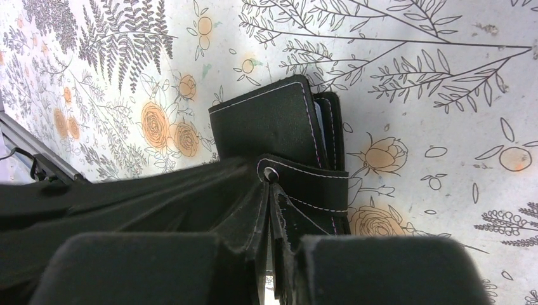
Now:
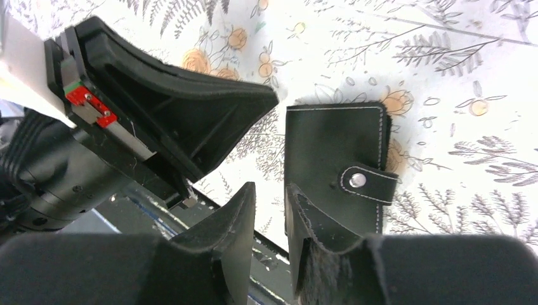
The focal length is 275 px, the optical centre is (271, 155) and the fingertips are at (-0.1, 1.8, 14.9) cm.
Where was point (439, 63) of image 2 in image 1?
[438, 95]
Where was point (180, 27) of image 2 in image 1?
[134, 80]
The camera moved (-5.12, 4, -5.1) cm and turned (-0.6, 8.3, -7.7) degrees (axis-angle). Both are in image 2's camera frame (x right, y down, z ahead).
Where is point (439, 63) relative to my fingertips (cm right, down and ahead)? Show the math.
Same point in image 1: (438, 95)
Lens distortion: small
With the camera's turn undone = (438, 95) rotated by (0.6, -8.3, 7.7) degrees = (394, 115)
Parallax in y = 115 - 63 = 52 px
Pixels from centre = 115 - 155 = -40 px
Depth = (focal length * move down - pixels from centre * move ahead) / parallax = (275 * 4 - (-40) * (-5.1)) / 52 = (1100 - 204) / 52 = 896 / 52 = 17.2 cm
Right of the camera = (x - centre x) * depth / focal length = (439 - 271) * 17.2 / 275 = 10.5 cm
Down from the camera = (y - centre y) * depth / focal length = (63 - 155) * 17.2 / 275 = -5.8 cm
Offset = (right, down, depth) - fingertips = (10.5, -5.8, 17.2) - (-0.1, 1.8, 14.9) = (10.6, -7.6, 2.3) cm
Between the fingers? no
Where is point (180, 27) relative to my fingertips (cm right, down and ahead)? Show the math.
Same point in image 1: (134, 80)
Lens distortion: small
With the camera's turn undone = (134, 80) rotated by (0.6, -8.3, 7.7) degrees = (93, 48)
Parallax in x = 93 - 180 = -87 px
Pixels from centre = 93 - 271 = -178 px
Depth = (focal length * move right - pixels from centre * move ahead) / parallax = (275 * (-5.12) - (-178) * (-5.1)) / (-87) = (-1408 - 907.8) / (-87) = -2315.8 / (-87) = 26.6 cm
Right of the camera = (x - centre x) * depth / focal length = (180 - 271) * 26.6 / 275 = -8.8 cm
Down from the camera = (y - centre y) * depth / focal length = (27 - 155) * 26.6 / 275 = -12.4 cm
Offset = (right, down, depth) - fingertips = (-8.8, -12.4, 26.6) - (-0.1, 1.8, 14.9) = (-8.7, -14.2, 11.7) cm
Between the fingers? no
